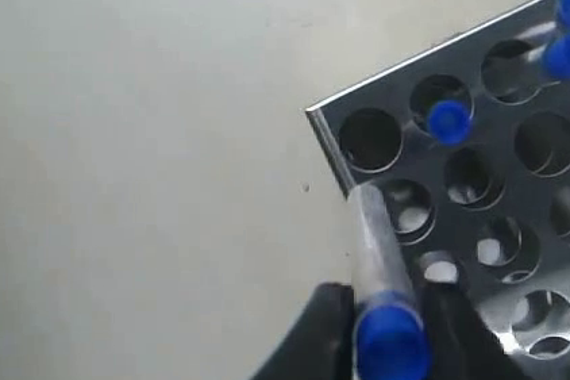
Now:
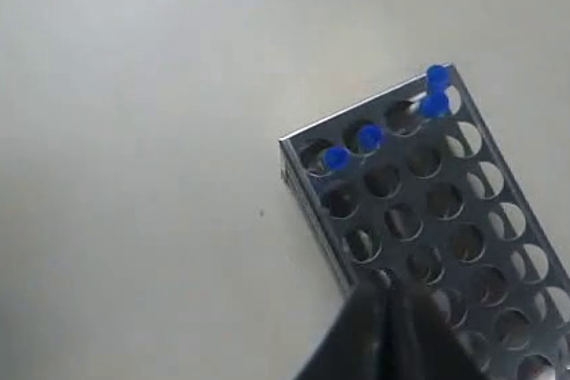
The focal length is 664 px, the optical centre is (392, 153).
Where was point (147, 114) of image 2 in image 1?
[149, 43]
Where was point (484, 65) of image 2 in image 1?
out of view
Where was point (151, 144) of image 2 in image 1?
[155, 86]
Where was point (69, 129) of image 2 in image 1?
[47, 65]
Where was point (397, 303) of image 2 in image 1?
on the gripper
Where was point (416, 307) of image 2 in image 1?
on the gripper
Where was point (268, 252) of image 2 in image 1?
[315, 242]
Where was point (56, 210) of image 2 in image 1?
[36, 178]
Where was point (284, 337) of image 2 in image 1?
hidden
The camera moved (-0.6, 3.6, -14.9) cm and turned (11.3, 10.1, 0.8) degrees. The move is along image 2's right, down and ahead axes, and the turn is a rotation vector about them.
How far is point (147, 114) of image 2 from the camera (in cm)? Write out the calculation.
Same point in image 1: (149, 43)
Lens distortion: small
Corrected for the turn = (149, 43) rotated by (-11.3, -10.1, -0.8) degrees = (9, 176)
Shift in x = 9 - 147 = -138 px
Pixels from centre = 9 - 392 = -383 px
Depth = (focal length * move right - pixels from centre * move ahead) / shift = (664 * (-0.6) - (-383) * (-14.9)) / (-138) = (-398.4 - 5706.7) / (-138) = -6105.1 / (-138) = 44.2 cm
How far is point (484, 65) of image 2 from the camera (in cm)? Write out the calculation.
Same point in image 1: out of view, so can't triangulate
Depth by eye ≈ 48.1 cm
